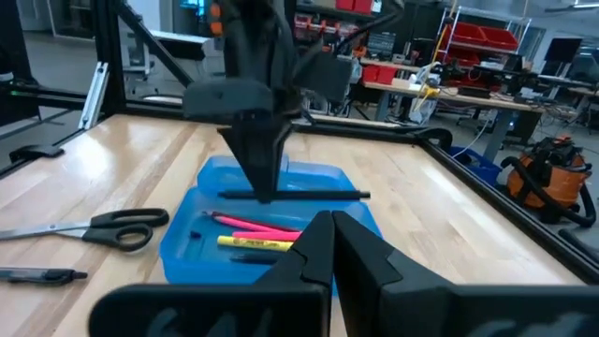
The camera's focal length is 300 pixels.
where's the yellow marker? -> in the blue tray
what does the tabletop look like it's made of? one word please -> wood
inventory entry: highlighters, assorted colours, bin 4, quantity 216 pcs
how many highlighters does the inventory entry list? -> the entry lists 216 pcs of highlighters.
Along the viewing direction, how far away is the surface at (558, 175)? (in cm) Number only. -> 210.6
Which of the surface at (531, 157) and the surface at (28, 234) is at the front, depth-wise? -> surface at (28, 234)
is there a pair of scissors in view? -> yes, there is
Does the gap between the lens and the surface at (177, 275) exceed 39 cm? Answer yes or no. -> No.
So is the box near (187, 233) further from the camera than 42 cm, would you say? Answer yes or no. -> No.
